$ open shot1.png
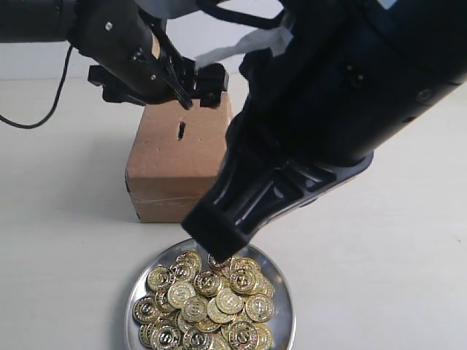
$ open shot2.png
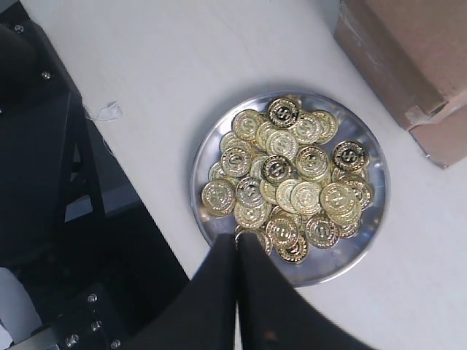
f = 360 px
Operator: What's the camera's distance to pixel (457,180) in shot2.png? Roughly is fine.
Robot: I'd say 363 mm.
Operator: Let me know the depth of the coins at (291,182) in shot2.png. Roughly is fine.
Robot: Estimated at 374 mm.
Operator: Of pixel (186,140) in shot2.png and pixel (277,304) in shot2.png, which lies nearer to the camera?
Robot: Pixel (277,304) in shot2.png is in front.
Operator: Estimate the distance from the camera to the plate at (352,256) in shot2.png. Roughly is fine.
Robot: 357 mm or so.
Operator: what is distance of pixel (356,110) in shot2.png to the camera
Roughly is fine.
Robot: Depth: 387 mm.
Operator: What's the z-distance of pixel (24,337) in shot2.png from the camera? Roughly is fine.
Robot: Somewhere near 345 mm.
